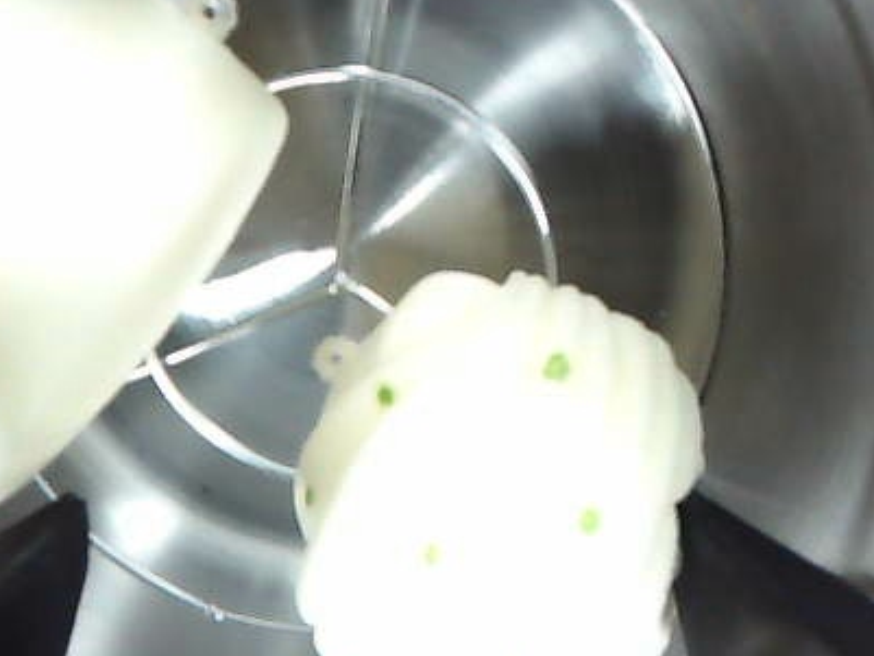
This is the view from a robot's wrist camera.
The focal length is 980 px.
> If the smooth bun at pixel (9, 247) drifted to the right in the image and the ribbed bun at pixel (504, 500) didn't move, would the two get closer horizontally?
Yes
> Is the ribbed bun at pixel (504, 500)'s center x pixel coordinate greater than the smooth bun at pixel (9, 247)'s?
Yes
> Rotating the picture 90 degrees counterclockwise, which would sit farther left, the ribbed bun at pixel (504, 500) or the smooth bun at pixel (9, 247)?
The smooth bun
